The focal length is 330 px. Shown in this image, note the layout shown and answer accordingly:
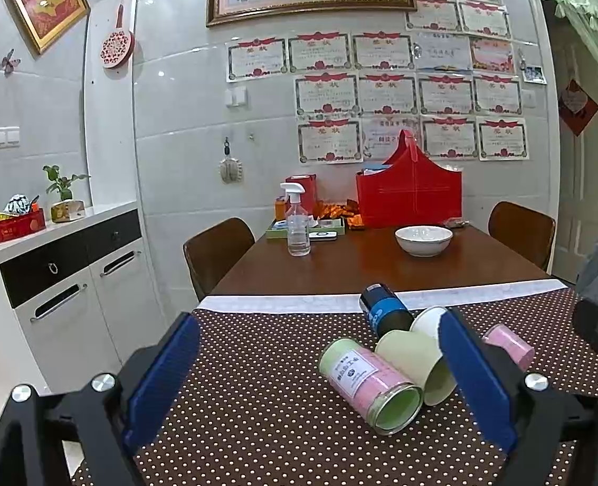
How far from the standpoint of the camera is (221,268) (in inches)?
40.44

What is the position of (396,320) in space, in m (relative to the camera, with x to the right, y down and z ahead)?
(0.148, 0.121, 0.476)

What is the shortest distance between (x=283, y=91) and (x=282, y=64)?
0.129 m

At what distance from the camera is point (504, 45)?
111.2 centimetres

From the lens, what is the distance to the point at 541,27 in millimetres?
1034

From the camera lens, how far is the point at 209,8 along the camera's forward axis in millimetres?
1220

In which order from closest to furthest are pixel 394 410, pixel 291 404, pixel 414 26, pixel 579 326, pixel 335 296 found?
pixel 579 326 < pixel 394 410 < pixel 291 404 < pixel 335 296 < pixel 414 26

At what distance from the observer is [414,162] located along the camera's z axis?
1.135m

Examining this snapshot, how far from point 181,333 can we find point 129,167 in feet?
5.515

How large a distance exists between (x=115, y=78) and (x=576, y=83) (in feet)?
9.821

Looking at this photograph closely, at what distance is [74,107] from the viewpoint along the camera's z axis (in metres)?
1.353

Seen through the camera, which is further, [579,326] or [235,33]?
[235,33]

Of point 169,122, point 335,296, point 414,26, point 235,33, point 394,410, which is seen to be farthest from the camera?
point 169,122

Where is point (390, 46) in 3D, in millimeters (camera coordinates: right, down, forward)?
(397, -870, 1209)

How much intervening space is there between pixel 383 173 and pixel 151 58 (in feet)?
4.217

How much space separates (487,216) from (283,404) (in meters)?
1.381

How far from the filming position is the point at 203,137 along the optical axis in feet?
4.682

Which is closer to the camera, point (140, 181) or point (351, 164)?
point (351, 164)

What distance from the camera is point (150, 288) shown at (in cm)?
159.7

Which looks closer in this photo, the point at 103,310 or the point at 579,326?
the point at 579,326

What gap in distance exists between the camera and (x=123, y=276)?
138.1 cm

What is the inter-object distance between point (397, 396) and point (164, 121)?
5.090ft

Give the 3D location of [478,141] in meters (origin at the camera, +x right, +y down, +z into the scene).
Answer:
(0.825, -0.459, 1.276)
